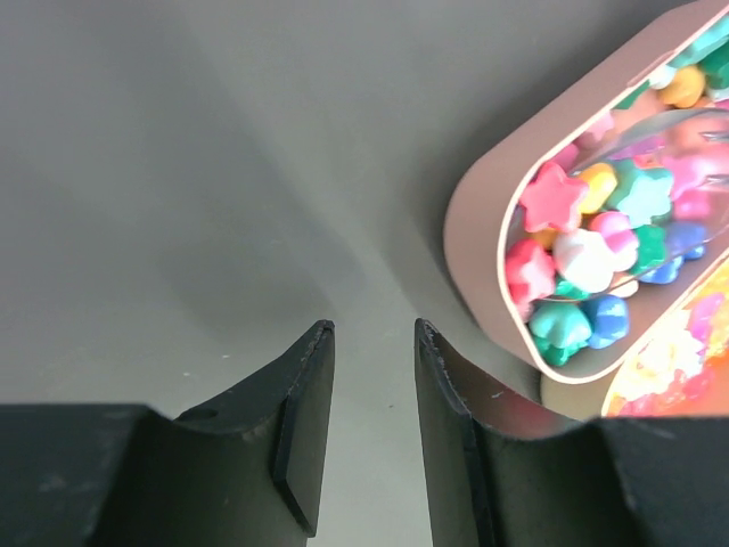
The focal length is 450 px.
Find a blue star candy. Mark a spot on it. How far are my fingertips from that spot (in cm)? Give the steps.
Where the fingertips would meet: at (373, 331), depth ≈ 14.9 cm
Blue star candy: at (641, 198), depth ≈ 17.8 cm
Forward = object depth - fingertip depth = 17.8 - 14.9 = 2.9 cm
Right of the fingertips ≈ 10.9 cm
Down from the fingertips ≈ -5.0 cm
Total distance = sqrt(forward^2 + right^2 + down^2) = sqrt(2.9^2 + 10.9^2 + (-5.0)^2) = 12.3 cm
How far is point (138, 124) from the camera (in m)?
0.135
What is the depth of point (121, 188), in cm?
13.7
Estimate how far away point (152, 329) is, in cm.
15.0
